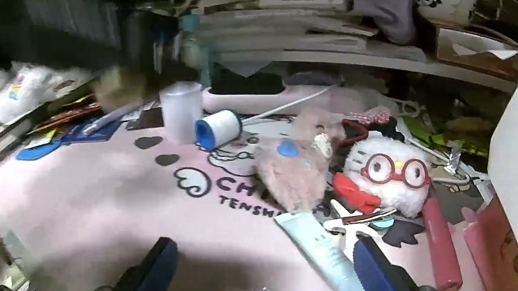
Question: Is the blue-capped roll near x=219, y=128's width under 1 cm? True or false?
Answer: False

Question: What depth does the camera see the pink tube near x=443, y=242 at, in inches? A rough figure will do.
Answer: 5

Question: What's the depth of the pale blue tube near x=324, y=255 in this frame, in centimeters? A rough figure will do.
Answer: 13

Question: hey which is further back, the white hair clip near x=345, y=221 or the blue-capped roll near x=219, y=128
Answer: blue-capped roll

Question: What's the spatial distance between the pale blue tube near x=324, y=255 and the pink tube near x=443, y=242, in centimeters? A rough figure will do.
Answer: 8

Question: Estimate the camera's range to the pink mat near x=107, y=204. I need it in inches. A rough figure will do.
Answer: 7

